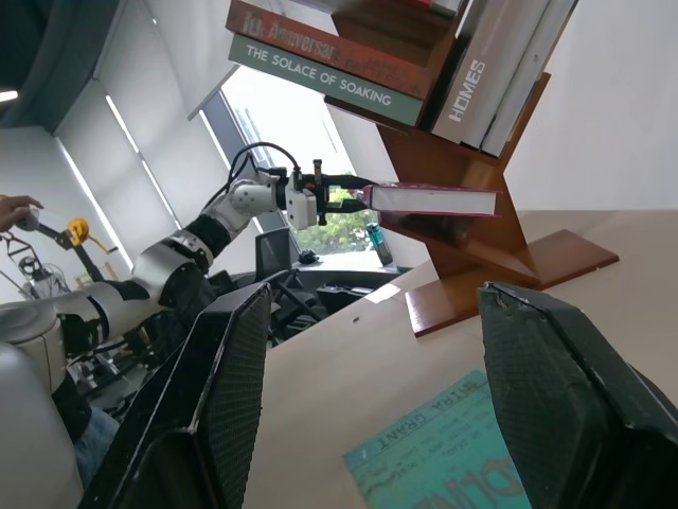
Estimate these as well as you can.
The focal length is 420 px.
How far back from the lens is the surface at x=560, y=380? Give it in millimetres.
It's roughly 64 millimetres from the lens.
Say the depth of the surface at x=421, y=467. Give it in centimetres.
Its depth is about 34.3 centimetres.
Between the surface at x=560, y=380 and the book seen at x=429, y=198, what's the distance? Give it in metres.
The distance is about 0.464 metres.
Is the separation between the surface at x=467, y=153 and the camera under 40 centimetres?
No.
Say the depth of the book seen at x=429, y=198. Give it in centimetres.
It's about 51.2 centimetres away.
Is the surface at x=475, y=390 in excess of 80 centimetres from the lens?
No.
